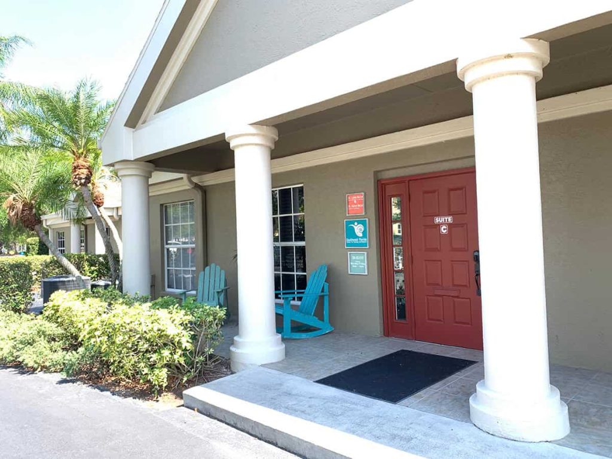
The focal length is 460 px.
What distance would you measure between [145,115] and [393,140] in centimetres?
378

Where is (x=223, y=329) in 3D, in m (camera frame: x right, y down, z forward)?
(-1.37, 1.66, 7.61)

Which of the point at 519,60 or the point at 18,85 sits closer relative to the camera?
the point at 519,60

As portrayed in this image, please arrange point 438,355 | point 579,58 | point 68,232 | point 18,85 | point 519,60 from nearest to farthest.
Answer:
point 519,60
point 579,58
point 438,355
point 18,85
point 68,232

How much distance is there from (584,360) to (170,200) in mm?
8240

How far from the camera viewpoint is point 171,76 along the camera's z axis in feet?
21.3

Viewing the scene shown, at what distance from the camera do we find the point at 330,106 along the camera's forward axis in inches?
181

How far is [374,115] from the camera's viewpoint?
252 inches

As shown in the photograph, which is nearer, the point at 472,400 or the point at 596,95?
the point at 472,400

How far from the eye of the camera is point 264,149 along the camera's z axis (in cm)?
539

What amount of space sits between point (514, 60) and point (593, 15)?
507 mm

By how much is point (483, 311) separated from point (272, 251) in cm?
277

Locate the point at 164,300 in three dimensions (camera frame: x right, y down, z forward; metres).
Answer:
(-1.84, 0.92, 5.98)

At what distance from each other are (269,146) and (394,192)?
1.99 metres

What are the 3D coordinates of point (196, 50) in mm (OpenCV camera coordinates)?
(-1473, -2404, 6168)

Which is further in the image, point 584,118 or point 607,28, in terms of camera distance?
point 584,118

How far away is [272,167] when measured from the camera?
25.6 feet

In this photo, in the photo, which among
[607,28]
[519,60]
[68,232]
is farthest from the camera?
[68,232]

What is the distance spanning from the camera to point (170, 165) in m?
8.10

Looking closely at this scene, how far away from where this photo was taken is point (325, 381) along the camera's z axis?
4688 mm

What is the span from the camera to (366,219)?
6.56 m

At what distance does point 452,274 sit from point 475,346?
0.92 metres

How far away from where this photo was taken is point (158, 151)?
6578mm
